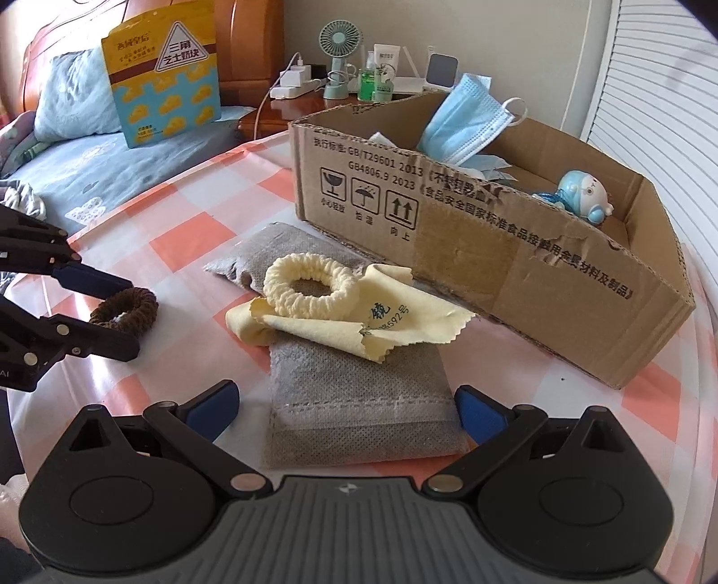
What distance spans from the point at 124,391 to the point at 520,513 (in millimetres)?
180

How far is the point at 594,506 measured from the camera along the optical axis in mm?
39

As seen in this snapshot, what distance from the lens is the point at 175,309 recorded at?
187 millimetres

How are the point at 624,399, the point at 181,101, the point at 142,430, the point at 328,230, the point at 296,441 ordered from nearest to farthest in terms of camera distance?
the point at 142,430
the point at 296,441
the point at 624,399
the point at 328,230
the point at 181,101

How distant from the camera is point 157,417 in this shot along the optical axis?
0.08m

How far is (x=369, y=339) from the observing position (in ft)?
0.43

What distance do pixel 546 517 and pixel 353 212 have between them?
0.19m

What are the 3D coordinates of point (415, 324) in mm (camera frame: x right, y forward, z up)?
(30, 145, -7)

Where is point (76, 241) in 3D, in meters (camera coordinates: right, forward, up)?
(-0.246, 0.227, 0.062)

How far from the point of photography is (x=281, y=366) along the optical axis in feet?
0.47

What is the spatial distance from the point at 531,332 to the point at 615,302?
0.179ft

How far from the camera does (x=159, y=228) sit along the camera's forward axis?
24.4 cm

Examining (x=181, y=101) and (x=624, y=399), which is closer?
(x=624, y=399)

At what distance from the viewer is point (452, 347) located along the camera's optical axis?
172 mm

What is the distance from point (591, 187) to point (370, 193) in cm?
19.8

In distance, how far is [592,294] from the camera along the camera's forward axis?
128 millimetres

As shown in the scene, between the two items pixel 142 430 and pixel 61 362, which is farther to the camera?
pixel 61 362

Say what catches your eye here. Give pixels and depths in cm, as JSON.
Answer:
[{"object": "grey pouch", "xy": [359, 404], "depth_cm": 12.5}]
